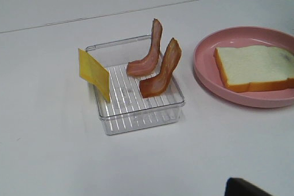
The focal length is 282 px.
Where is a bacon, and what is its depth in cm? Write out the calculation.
Location: (154, 63)
Endpoints: (135, 76), (162, 30)
Apparent span = sqrt((162 - 135)^2 + (76 - 30)^2) = 53 px
True span: about 9.5 cm
Distance from the camera = focal length * true span / apparent span = 282 * 9.5 / 53 = 50.5 cm
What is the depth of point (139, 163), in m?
0.419
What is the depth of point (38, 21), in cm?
70.9
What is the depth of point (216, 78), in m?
0.514
